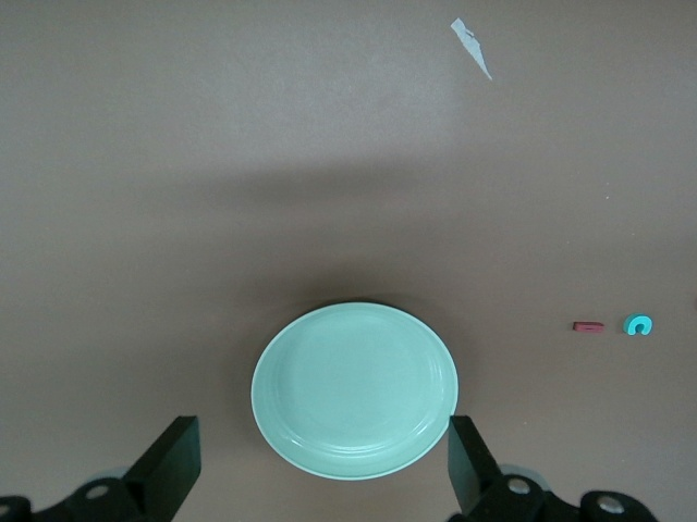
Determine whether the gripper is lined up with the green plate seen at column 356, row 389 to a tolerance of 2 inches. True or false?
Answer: false
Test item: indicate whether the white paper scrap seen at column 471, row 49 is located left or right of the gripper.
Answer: right
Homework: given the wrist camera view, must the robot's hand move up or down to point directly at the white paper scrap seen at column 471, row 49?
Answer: up
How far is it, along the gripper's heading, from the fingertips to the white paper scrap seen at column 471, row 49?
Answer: 7.7 inches
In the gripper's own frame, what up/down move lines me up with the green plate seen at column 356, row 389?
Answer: 3.3 inches down
